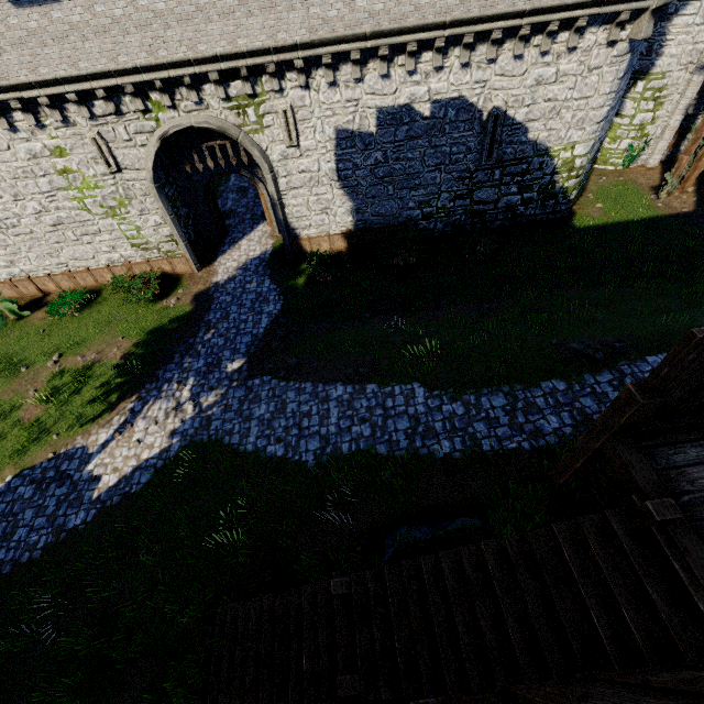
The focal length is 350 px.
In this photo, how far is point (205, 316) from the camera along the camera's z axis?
16125 mm

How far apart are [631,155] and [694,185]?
3534 millimetres

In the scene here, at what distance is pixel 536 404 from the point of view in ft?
31.8

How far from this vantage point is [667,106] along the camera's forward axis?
18.7 m

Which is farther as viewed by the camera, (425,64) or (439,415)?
(425,64)

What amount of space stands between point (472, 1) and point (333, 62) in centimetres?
483

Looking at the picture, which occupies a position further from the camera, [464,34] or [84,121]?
[84,121]

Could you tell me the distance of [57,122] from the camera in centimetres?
1309

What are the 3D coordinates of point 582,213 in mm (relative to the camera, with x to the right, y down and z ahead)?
(12132, -7268, 18531)

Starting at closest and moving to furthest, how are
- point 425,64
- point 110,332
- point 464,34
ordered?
point 464,34
point 425,64
point 110,332

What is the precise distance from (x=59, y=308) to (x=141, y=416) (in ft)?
27.1

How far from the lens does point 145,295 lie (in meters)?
16.4

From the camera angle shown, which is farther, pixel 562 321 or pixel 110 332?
pixel 110 332

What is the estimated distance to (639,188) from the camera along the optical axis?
19562 millimetres

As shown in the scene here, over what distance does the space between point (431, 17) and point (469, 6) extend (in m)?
1.23

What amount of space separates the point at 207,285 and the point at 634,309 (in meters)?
18.2

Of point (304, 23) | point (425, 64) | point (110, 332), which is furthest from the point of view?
point (110, 332)

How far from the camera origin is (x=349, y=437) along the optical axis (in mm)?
10719

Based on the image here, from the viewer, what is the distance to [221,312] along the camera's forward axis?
16156 mm

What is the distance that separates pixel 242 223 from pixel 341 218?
7.33 m

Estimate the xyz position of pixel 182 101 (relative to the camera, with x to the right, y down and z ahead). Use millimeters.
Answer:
(-6288, -9259, 13023)

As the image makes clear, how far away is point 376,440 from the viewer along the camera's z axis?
1040 centimetres

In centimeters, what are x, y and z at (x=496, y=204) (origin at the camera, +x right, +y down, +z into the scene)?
(720, -737, 1753)
